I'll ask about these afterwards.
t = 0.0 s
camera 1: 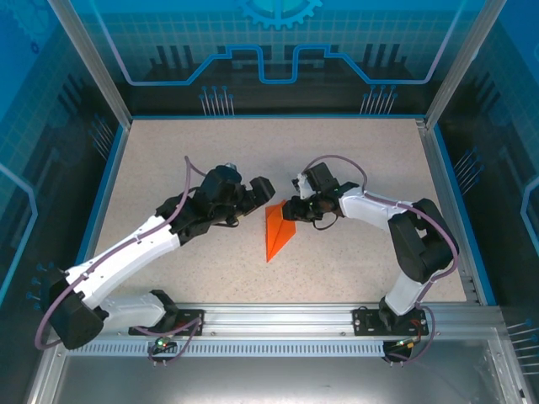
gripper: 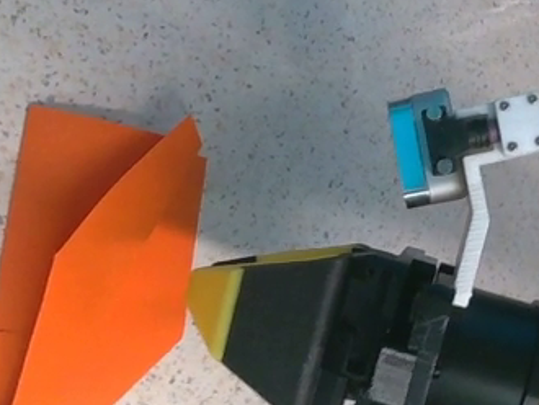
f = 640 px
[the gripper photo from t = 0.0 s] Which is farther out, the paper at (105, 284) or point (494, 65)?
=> point (494, 65)
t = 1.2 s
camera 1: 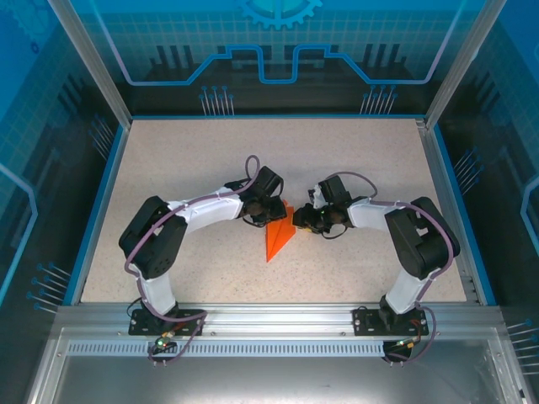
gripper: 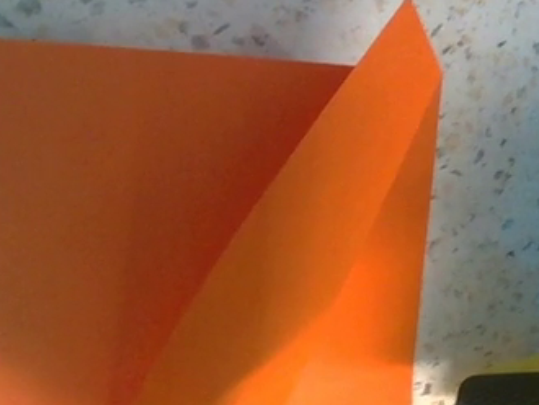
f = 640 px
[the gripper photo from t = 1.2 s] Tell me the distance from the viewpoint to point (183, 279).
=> 127 millimeters
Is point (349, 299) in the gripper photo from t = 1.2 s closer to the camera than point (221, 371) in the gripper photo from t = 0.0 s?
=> yes
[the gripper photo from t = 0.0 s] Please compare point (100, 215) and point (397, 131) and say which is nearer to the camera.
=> point (397, 131)
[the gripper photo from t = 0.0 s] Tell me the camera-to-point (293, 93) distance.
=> 382 millimeters
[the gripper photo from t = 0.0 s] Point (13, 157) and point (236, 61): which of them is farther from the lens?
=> point (236, 61)
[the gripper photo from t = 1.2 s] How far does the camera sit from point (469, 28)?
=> 141 millimeters
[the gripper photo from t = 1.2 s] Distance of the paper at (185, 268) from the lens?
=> 126 millimeters
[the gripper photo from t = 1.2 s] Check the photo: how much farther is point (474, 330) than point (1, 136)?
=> 48 millimeters
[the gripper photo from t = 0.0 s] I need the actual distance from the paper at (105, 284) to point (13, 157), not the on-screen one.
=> 67 millimeters
